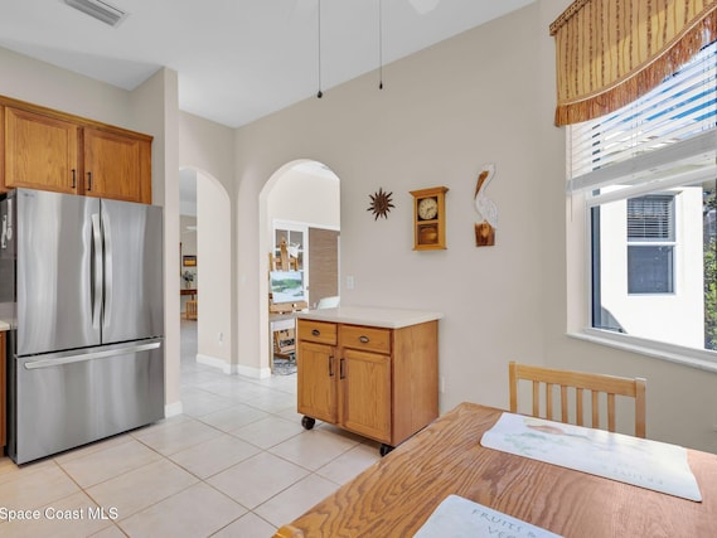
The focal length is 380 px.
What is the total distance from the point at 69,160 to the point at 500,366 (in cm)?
342

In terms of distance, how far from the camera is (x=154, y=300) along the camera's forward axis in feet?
10.0

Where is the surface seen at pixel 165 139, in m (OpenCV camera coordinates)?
(-1.63, -1.10, 3.19)

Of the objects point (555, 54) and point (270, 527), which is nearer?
point (270, 527)

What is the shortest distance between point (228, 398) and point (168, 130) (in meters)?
2.50

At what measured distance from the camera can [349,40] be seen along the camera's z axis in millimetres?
2851

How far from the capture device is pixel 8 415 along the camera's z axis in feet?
8.02

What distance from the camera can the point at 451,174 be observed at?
9.33 feet

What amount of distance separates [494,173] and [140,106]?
318cm

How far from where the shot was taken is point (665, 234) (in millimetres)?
1855

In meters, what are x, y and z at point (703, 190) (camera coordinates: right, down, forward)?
(1.44, -0.32, 1.62)

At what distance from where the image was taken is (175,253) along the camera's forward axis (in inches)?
129

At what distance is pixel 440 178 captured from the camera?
2.90 meters

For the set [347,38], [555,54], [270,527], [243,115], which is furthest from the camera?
[243,115]

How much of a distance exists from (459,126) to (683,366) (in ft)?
6.45

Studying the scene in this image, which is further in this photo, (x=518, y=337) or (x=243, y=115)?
(x=243, y=115)

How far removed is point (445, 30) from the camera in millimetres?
2761

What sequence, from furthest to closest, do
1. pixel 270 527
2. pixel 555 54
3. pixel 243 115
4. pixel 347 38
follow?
1. pixel 243 115
2. pixel 347 38
3. pixel 555 54
4. pixel 270 527

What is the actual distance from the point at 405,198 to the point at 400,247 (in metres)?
0.40

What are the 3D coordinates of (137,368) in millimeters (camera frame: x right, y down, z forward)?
(-1714, 774, 2927)

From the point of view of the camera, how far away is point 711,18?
139 centimetres

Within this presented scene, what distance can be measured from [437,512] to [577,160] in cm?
213

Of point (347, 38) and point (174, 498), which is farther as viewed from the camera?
point (347, 38)
